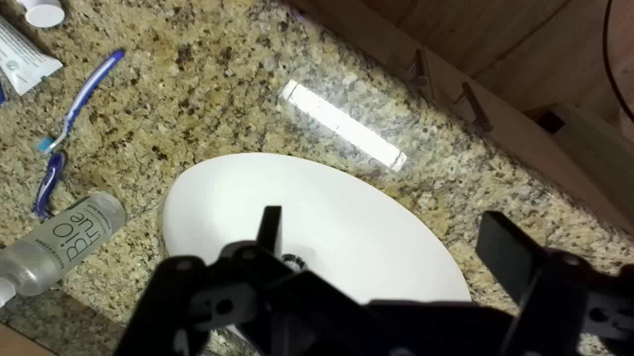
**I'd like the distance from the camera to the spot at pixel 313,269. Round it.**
44 centimetres.

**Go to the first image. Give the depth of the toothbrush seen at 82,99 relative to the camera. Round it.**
39 centimetres.

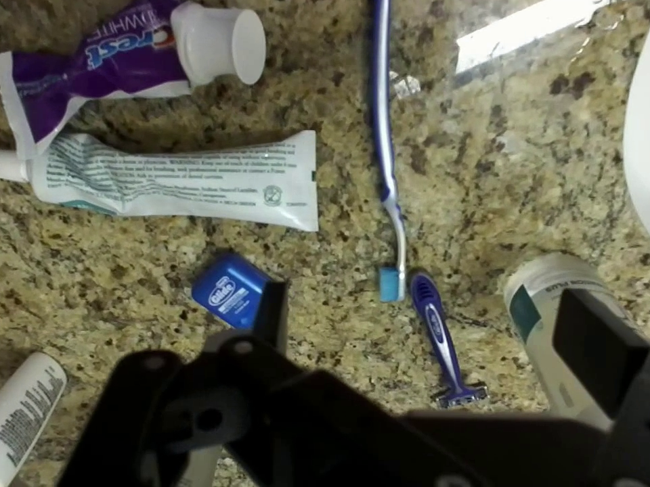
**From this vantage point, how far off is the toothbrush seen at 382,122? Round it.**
26 centimetres.

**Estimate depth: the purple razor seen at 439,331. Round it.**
32 centimetres.

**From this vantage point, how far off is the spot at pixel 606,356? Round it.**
13 centimetres.

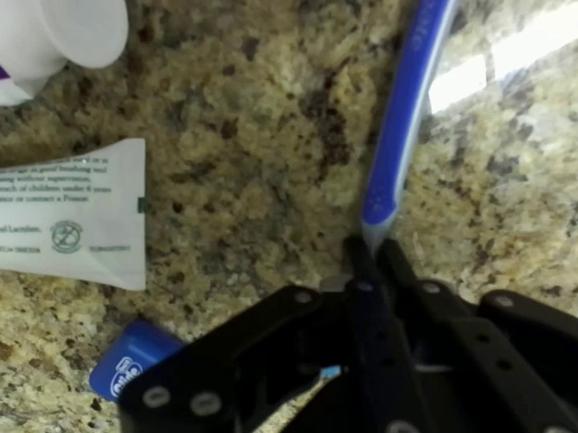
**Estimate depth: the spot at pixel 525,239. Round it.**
16 centimetres.

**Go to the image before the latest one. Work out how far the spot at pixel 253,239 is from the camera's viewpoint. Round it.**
30 centimetres.

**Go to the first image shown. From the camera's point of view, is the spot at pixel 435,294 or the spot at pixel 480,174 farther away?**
The spot at pixel 435,294.

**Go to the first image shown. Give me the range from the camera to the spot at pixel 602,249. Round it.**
34 centimetres.

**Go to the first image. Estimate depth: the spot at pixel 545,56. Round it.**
109 centimetres.

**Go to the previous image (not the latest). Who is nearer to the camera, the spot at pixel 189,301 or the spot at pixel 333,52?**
The spot at pixel 333,52.

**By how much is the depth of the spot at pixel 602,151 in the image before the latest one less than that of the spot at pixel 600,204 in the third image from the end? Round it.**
10 centimetres.

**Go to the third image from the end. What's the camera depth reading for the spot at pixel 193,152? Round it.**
40 centimetres.

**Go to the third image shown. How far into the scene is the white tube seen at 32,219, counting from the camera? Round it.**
14 centimetres.

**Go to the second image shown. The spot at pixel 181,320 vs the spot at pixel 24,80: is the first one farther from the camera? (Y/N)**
Y.

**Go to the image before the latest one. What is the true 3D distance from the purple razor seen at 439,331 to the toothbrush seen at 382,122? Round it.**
15 centimetres.

